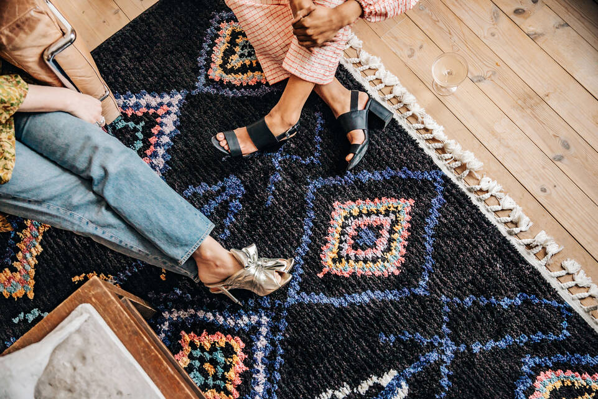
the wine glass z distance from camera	1.31 meters
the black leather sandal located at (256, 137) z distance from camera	1.26 meters
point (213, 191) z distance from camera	1.30 meters
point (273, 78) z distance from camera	1.30 meters
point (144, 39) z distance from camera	1.39 meters
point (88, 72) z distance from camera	1.05 meters
